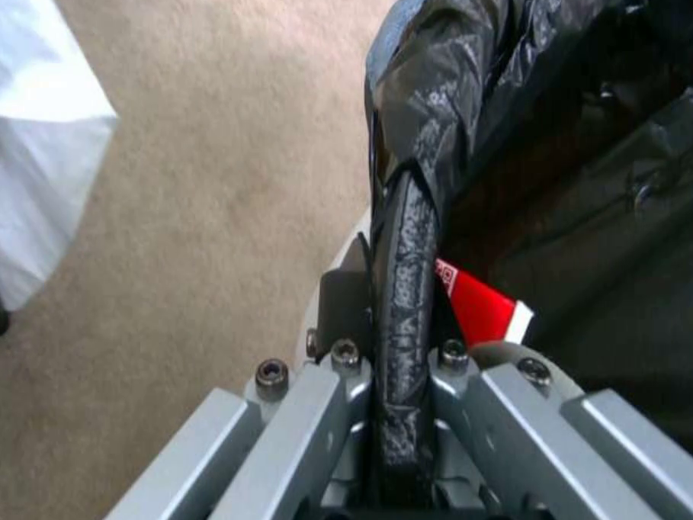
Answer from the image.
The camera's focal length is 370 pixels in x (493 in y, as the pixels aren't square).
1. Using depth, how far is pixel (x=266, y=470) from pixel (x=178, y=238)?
about 19.4 inches
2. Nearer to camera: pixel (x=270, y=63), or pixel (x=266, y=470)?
pixel (x=266, y=470)
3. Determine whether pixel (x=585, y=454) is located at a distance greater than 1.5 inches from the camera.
yes
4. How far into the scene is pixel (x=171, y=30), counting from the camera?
about 24.9 inches
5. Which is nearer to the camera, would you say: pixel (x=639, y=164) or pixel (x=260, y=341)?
pixel (x=639, y=164)
